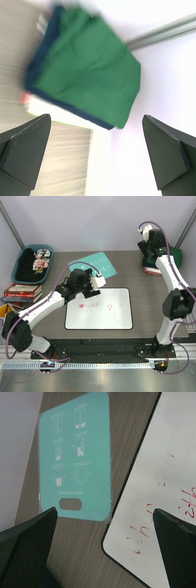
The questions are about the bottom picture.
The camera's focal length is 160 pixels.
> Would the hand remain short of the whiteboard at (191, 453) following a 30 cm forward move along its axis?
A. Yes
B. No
B.
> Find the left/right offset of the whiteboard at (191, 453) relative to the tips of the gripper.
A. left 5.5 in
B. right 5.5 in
B.
